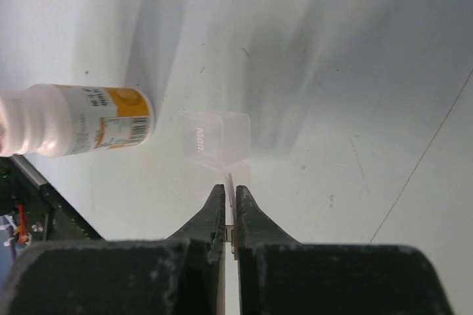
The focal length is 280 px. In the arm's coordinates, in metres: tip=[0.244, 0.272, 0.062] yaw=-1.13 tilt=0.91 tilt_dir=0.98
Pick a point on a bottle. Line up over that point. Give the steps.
Bottle: pixel (56, 121)
Going straight down, the gripper lands at: (273, 175)
Gap right in the picture ≈ -0.107 m
Gap up in the picture ≈ 0.036 m
Picture right, in the arm's axes = (cos(yaw), sin(yaw)) = (cos(-1.13), sin(-1.13)) = (0.427, -0.904)
Picture up, in the arm's axes = (-sin(yaw), cos(yaw)) = (0.904, 0.427)
Move = gap right × picture right + gap up × picture up = -0.107 × (0.427, -0.904) + 0.036 × (0.904, 0.427) = (-0.013, 0.112) m
Goal = tip + move = (0.244, 0.272) + (-0.013, 0.112) = (0.231, 0.384) m
Distance to move = √((-0.013)² + 0.112²) = 0.113 m
Already lined up (within 0.02 m)? 0.113 ≥ 0.02, so no
